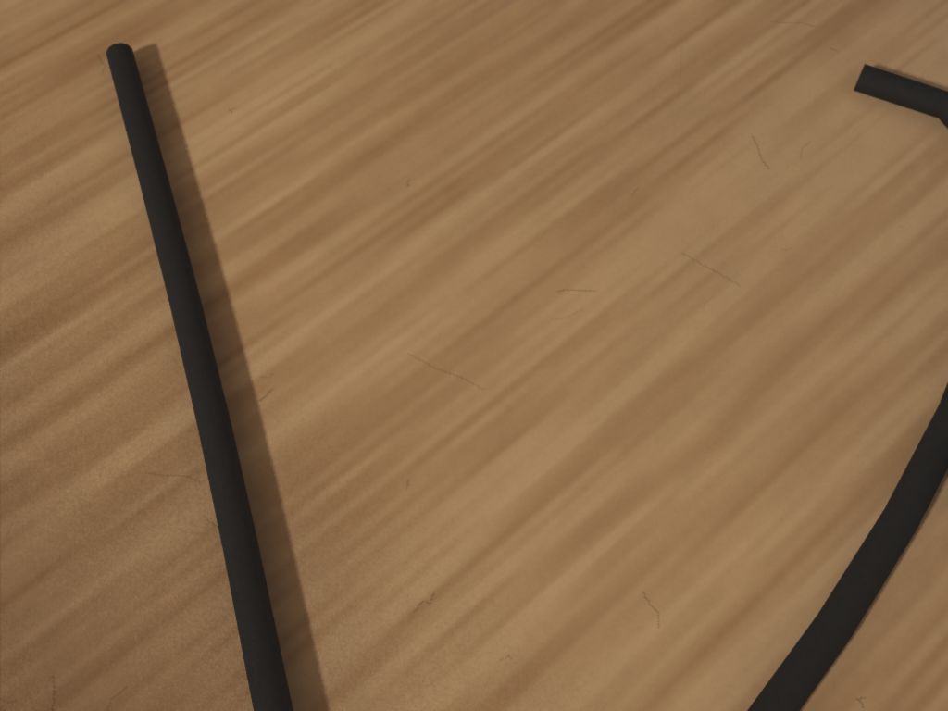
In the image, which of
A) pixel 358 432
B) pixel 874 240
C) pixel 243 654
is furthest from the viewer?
pixel 874 240

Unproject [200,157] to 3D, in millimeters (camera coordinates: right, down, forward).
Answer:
(-64, -46, 249)

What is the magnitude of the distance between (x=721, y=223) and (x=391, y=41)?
9.7cm

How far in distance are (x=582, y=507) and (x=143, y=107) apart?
5.52 inches

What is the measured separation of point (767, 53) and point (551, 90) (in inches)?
2.20

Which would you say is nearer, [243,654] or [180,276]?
[243,654]

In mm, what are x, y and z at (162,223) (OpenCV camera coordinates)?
(-68, -29, 230)

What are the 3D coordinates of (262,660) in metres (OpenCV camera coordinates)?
(-0.036, 0.052, 0.181)

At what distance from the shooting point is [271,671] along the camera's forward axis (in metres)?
0.180

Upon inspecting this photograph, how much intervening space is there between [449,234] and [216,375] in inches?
2.39

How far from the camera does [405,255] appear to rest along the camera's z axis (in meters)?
0.233

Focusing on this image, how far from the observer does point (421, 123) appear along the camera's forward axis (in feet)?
0.832

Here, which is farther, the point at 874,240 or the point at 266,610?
the point at 874,240

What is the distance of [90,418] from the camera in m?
0.213

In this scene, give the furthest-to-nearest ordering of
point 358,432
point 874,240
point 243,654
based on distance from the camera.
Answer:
point 874,240 → point 358,432 → point 243,654

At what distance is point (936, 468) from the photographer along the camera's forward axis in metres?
0.198

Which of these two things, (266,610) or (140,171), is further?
(140,171)

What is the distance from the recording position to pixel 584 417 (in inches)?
8.34

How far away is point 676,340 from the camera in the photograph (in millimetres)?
221

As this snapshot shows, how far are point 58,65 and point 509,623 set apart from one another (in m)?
0.180

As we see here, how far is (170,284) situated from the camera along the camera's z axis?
222mm

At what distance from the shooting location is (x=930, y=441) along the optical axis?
20.2 cm

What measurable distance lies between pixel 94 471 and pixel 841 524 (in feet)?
0.473
